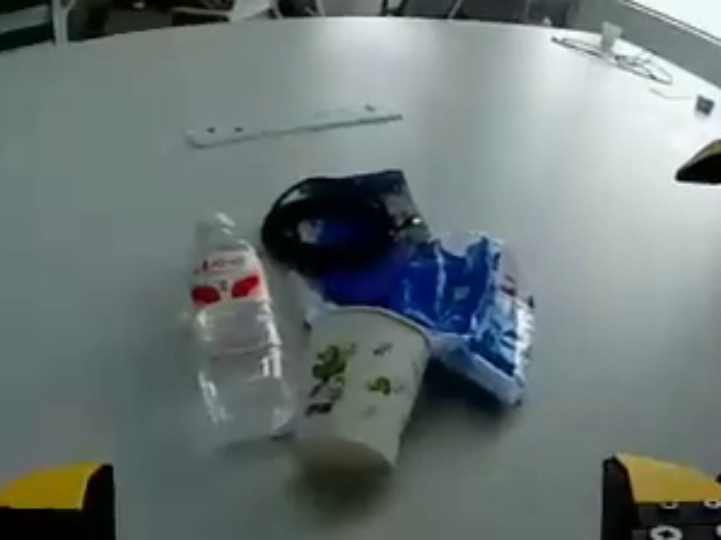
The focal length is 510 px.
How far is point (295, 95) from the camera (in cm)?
72.1
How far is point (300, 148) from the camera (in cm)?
58.4
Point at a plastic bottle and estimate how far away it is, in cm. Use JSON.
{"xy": [244, 391], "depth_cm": 26.5}
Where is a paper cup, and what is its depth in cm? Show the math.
Position in the image: (370, 357)
Edge pixels: (306, 383), (413, 399)
Apparent size = √((413 - 306)² + (399 - 383)²) = 108 px
True size ≈ 5.8 cm
Distance from the camera = focal length × true size / apparent size = 510 × 5.8 / 108 = 27.4 cm
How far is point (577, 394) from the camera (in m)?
0.335
